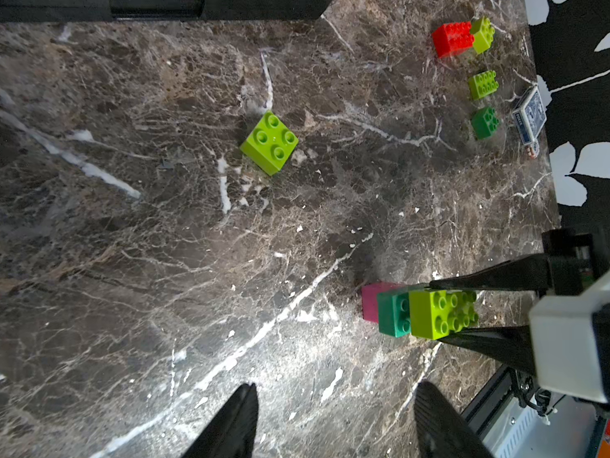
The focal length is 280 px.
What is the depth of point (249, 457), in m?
0.09
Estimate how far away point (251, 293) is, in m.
0.21
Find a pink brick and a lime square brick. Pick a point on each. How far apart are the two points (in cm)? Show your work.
Pink brick: pixel (367, 295), depth ≈ 26.9 cm
Lime square brick: pixel (268, 146), depth ≈ 20.9 cm
Offset across the image ≈ 14.3 cm
Depth offset = 26.9 - 20.9 = 6.0 cm
Distance = sqrt(offset across the image^2 + depth offset^2) = sqrt(14.3^2 + 6.0^2) = 15.5 cm
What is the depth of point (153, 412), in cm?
17.5
